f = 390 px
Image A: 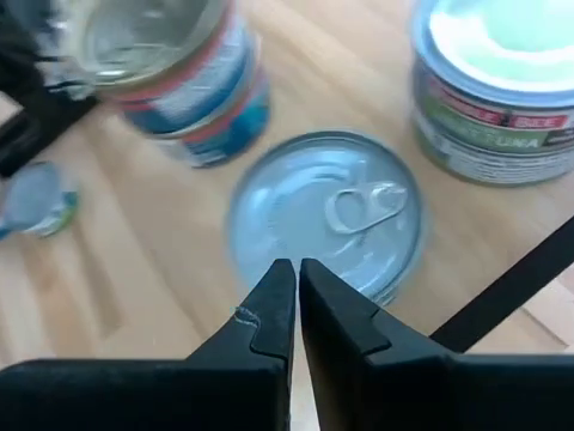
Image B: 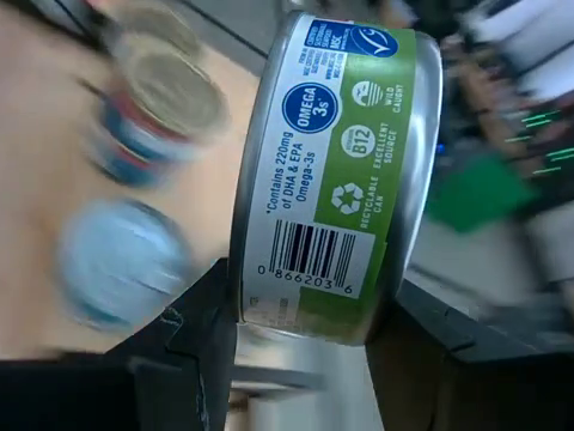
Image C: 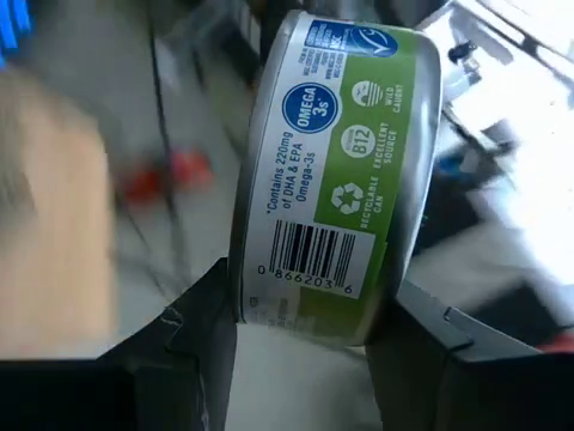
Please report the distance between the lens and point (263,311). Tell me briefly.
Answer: The picture puts point (263,311) at a depth of 8.7 cm.
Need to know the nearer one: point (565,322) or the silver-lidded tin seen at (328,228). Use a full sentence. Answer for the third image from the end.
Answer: Looking at point (565,322) and the silver-lidded tin seen at (328,228), the camera sits closer to the silver-lidded tin seen at (328,228).
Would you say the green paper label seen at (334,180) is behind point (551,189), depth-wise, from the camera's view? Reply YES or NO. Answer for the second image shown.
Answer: NO.
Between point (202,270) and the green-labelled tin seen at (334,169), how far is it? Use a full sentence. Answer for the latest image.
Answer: The distance from the green-labelled tin seen at (334,169) to point (202,270) is 227.0 cm.
